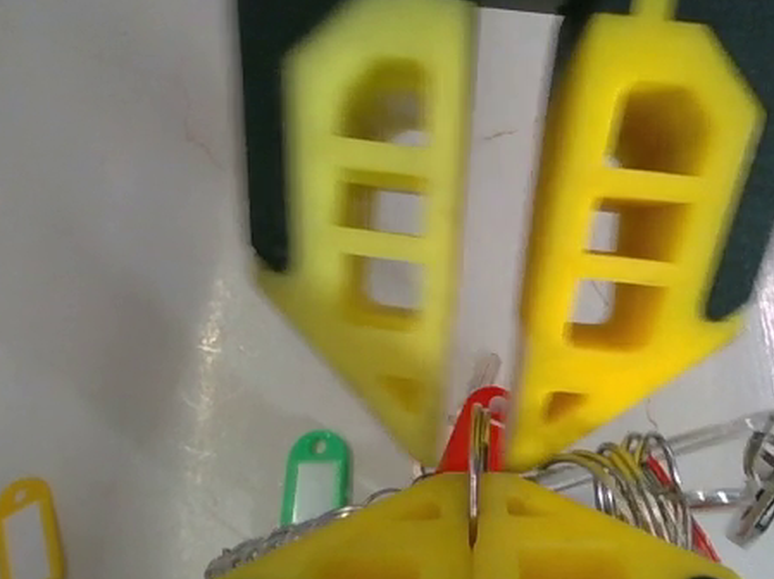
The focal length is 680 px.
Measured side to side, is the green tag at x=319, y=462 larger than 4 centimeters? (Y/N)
N.
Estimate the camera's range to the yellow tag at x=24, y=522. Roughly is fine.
About 25 centimeters.
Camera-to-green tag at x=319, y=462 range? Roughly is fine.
About 24 centimeters.
